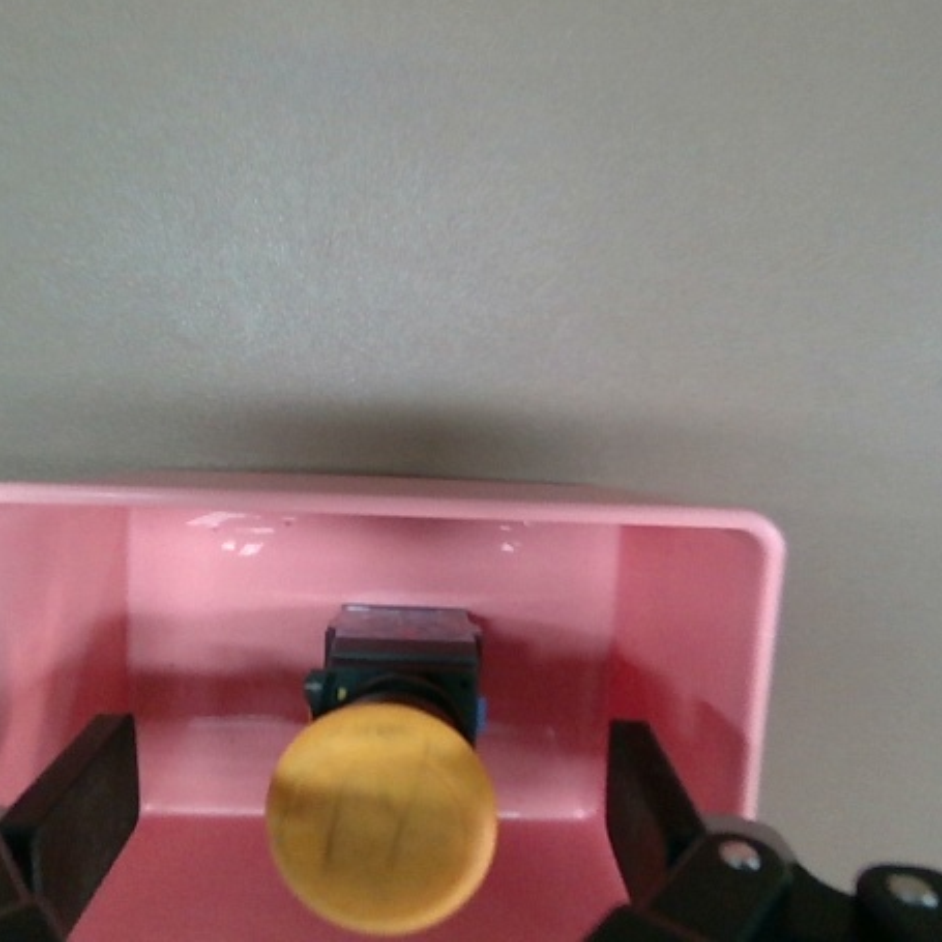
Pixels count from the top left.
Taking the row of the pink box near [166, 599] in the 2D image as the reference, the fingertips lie below it.
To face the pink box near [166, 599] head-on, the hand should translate 5.7 centimetres to the left and 1.6 centimetres up.
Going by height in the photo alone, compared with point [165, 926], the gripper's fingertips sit higher.
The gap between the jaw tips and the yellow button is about 3.4 centimetres.
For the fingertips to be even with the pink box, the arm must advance 4.5 centimetres.
